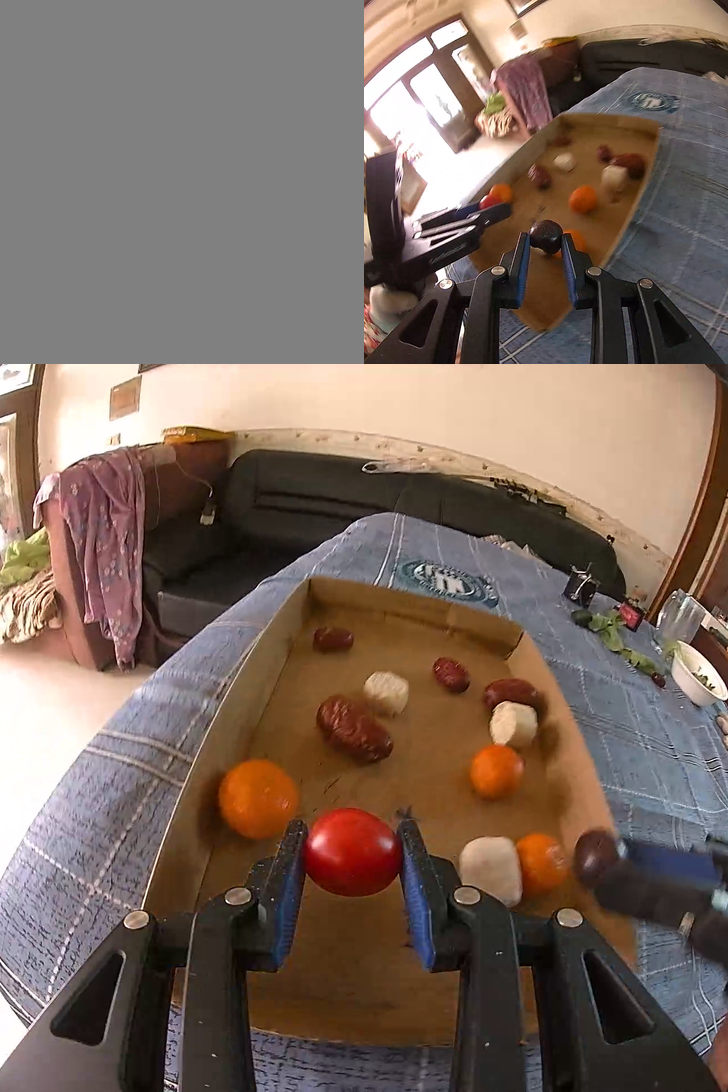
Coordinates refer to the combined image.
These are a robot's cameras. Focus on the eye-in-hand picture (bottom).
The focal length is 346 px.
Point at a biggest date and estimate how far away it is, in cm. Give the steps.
Pixel: (354, 729)
Opposite edges: (327, 698), (376, 762)
Apparent span = √((376 - 327)² + (762 - 698)²) = 81 px
Physical span ≈ 4.2 cm
Distance = focal length × physical span / apparent span = 346 × 4.2 / 81 = 17.9 cm
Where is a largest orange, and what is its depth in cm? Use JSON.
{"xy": [259, 798], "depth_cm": 13.3}
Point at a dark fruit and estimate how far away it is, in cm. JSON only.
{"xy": [594, 859], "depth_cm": 9.3}
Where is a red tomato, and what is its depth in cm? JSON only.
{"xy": [353, 852], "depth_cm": 10.0}
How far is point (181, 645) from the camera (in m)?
1.149
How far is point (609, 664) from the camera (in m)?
0.356
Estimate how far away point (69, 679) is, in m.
1.155
